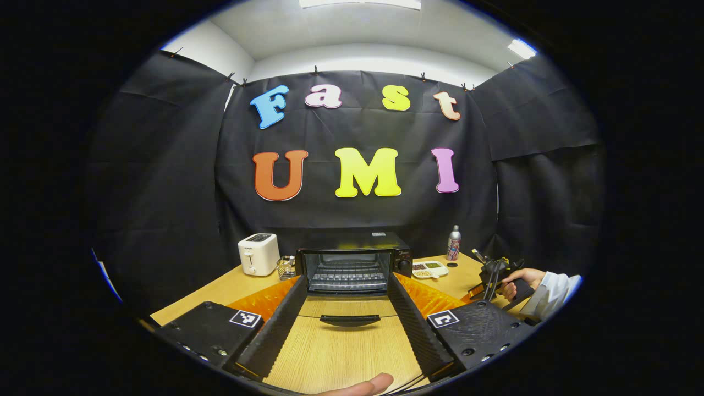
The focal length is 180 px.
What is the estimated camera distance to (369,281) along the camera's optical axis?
494 millimetres

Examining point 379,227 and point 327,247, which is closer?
point 327,247

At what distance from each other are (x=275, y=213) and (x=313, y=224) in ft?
0.67

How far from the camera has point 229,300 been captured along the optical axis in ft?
1.15

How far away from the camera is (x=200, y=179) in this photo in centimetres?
61.7

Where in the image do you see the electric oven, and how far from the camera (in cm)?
(355,262), 63.1 cm

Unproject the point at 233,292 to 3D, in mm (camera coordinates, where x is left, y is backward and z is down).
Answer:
(372, -396, 331)

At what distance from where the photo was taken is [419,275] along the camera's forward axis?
0.53 meters

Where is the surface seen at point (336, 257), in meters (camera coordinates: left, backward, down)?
(0.051, -0.632, 0.240)

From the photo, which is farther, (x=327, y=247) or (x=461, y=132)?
(x=461, y=132)

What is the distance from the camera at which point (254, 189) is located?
0.80 meters

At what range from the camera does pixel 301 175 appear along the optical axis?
826mm

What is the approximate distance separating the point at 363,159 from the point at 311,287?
69.3 cm

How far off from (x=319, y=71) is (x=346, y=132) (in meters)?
0.57

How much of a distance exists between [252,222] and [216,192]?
277mm

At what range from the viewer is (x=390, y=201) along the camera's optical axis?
2.779 ft

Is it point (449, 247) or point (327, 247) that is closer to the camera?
point (327, 247)

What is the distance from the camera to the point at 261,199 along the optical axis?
80.6cm
